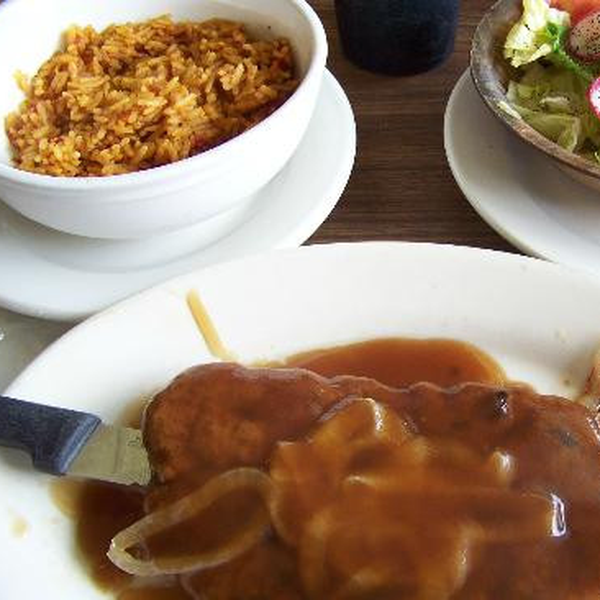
(1) From the camera, how far is the onion ring @ [186, 513] (inches)?
Solution: 16.2
